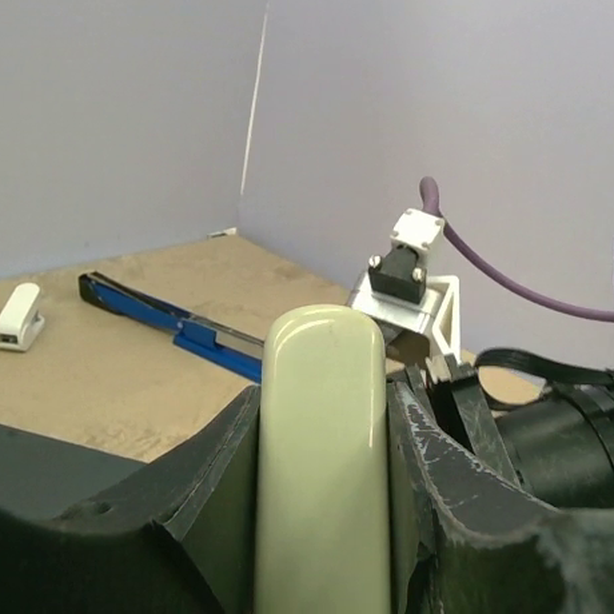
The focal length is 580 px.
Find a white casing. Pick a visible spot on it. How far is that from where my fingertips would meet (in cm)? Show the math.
Where the fingertips would meet: pixel (329, 396), depth ≈ 14.8 cm
White casing: pixel (19, 326), depth ≈ 52.0 cm
Forward = object depth − fingertip depth = 52.0 − 14.8 = 37.2 cm
Right of the fingertips ≈ -30.3 cm
Down from the fingertips ≈ 0.0 cm
Distance = √(forward² + right² + down²) = √(37.2² + (-30.3)² + 0.0²) = 48.0 cm
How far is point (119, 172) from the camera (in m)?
0.747
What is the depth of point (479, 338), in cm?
75.8
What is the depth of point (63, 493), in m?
0.348
